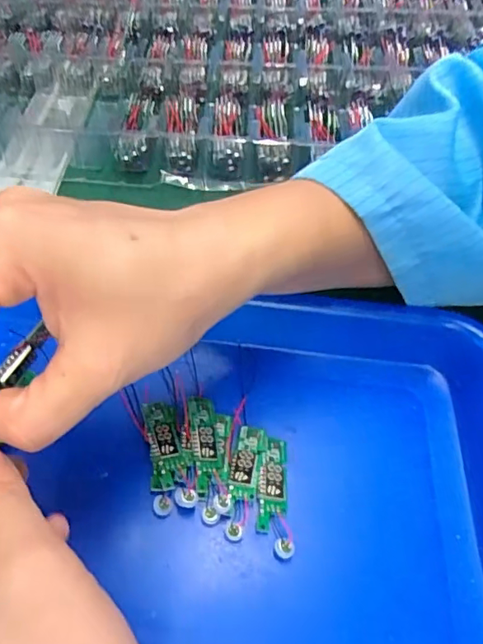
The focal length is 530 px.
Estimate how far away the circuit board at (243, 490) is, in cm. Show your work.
Edge pixels: (253, 427), (230, 541)
Physical size ≈ 5.1 cm
Size in pixels = √((253 − 230)² + (541 − 427)²) = 116 px
Depth = focal length × physical size ÷ size in pixels = 530 × 5.1 ÷ 116 = 23.3 cm
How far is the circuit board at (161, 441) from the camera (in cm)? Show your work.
Edge pixels: (159, 401), (170, 491)
Physical size ≈ 4.1 cm
Size in pixels = √((170 − 159)² + (491 − 401)²) = 91 px
Depth = focal length × physical size ÷ size in pixels = 530 × 4.1 ÷ 91 = 23.9 cm
